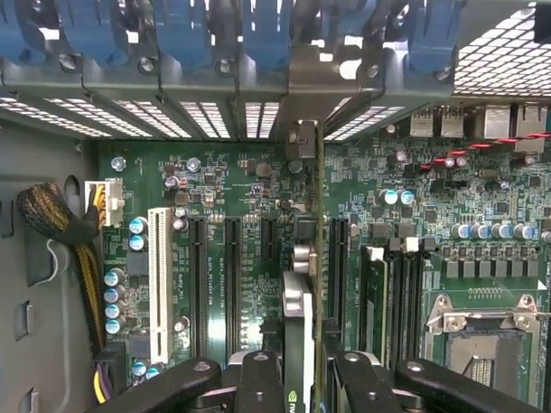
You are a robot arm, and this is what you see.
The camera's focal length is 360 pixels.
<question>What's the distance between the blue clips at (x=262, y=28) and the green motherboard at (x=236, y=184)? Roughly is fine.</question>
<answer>5 in</answer>
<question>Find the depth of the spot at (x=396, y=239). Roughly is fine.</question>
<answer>8 in</answer>
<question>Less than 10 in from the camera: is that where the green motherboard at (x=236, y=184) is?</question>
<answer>yep</answer>
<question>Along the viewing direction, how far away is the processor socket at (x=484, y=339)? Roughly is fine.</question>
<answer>9 in</answer>
